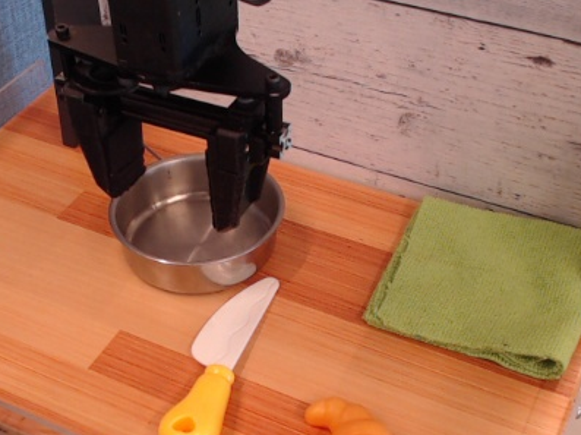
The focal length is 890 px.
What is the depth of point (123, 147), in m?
0.372
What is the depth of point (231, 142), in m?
0.321
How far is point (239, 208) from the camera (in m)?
0.346
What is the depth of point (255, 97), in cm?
31.2
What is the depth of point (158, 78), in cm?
32.0
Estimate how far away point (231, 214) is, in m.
0.348
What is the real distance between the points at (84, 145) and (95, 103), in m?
0.023
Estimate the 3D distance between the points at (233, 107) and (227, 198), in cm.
3.6
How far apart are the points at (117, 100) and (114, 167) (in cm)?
3.2
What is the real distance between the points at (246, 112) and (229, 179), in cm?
2.7
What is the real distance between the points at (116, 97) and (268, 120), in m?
0.066
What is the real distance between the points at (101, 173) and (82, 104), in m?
0.033
